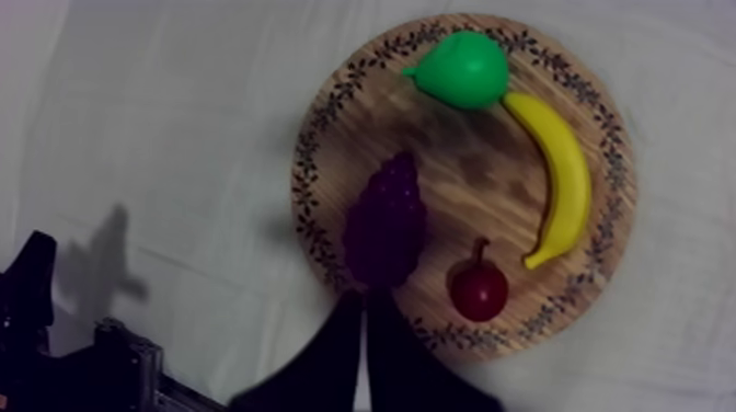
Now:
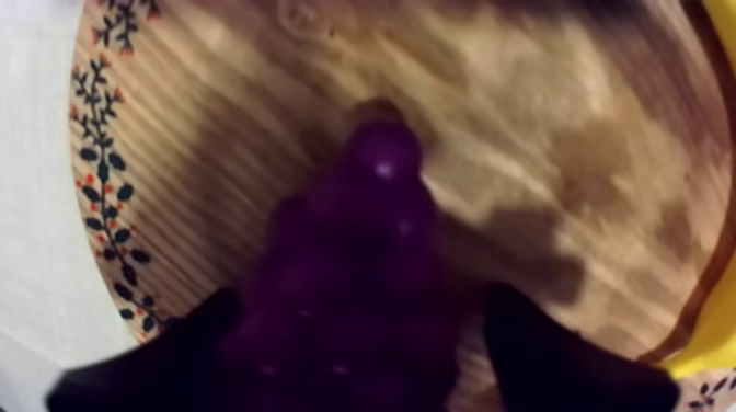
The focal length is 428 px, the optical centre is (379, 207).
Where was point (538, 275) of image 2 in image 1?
[459, 211]
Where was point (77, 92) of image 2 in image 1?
[300, 141]
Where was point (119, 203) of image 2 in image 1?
[310, 182]
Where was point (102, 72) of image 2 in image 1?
[312, 135]
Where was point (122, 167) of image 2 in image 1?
[314, 168]
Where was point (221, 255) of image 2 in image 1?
[347, 202]
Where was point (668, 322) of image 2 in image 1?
[527, 238]
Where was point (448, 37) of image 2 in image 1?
[424, 131]
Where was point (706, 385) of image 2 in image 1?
[566, 279]
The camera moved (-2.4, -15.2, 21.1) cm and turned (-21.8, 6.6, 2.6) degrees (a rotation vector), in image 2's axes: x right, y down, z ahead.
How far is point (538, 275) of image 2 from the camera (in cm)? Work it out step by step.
In image 1: (459, 211)
Lens distortion: too large to triangulate
Depth by eye ~ 12.1 cm
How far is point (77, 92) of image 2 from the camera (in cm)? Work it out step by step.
In image 1: (300, 141)
Lens distortion: too large to triangulate
Depth by eye ~ 10.3 cm
